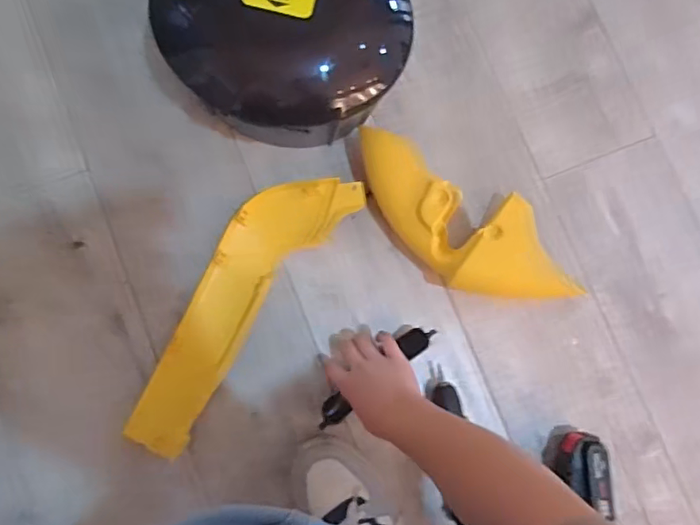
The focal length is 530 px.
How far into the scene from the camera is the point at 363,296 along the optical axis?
736 mm

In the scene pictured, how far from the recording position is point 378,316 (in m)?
0.736

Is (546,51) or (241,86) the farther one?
(546,51)

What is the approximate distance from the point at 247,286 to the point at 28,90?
0.407m

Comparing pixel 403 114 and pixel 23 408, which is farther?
pixel 403 114

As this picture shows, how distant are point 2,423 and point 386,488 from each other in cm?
47.5

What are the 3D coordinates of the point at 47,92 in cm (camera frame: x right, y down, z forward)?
(-41.5, -23.4, 73.0)

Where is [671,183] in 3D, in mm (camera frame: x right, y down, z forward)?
(484, -119, 801)

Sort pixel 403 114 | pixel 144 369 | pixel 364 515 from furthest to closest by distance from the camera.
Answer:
pixel 403 114
pixel 144 369
pixel 364 515

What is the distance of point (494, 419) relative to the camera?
727 mm

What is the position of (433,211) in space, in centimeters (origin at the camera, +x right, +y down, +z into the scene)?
(10.4, -6.4, 66.1)

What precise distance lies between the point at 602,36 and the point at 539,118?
0.169 m

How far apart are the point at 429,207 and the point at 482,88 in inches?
9.48

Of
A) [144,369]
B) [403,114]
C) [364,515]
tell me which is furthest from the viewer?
[403,114]

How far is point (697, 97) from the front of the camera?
82.7cm

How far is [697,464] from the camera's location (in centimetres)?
74.4

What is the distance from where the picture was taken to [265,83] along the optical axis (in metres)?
0.685

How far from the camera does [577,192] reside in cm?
78.3

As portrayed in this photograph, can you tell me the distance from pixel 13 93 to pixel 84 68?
10.5cm

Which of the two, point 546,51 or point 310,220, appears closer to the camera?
point 310,220

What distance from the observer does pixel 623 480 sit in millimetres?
737

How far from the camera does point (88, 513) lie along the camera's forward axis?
0.655 m

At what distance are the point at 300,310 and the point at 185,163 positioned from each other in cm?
25.8
